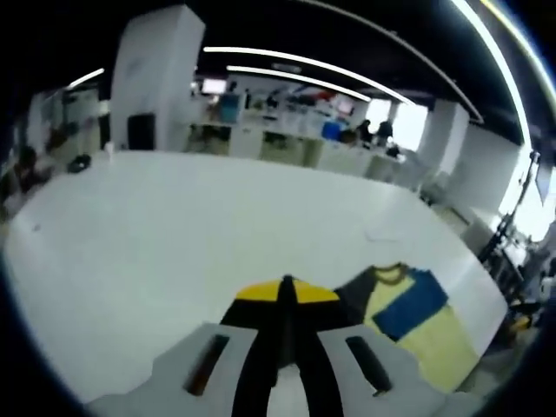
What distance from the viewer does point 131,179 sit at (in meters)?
0.575

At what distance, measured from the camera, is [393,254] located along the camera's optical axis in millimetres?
515

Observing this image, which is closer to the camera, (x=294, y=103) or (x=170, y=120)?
(x=170, y=120)

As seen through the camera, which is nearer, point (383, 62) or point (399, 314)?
point (399, 314)

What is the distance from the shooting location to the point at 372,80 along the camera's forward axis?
4027 millimetres

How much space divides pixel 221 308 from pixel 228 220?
0.274 m

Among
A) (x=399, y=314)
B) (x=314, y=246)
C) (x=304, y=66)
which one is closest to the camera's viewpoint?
(x=399, y=314)

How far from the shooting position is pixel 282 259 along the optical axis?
16.93 inches

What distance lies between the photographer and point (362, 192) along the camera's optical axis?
913 mm

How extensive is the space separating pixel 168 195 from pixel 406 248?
865 mm

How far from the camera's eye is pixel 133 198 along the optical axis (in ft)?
1.574

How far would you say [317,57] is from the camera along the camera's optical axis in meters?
3.774

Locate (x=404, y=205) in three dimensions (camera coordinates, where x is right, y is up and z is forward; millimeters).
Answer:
(682, -10, 896)

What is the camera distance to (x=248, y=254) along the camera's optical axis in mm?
421

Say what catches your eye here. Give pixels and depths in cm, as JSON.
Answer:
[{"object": "white table", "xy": [175, 226], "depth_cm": 43.6}, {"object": "blue sleeve", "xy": [413, 303], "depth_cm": 33.7}]

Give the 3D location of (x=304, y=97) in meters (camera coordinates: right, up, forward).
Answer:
(0.653, 3.509, 5.385)

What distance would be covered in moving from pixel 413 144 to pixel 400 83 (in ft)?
5.878

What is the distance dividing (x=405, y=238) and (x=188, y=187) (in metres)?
0.855
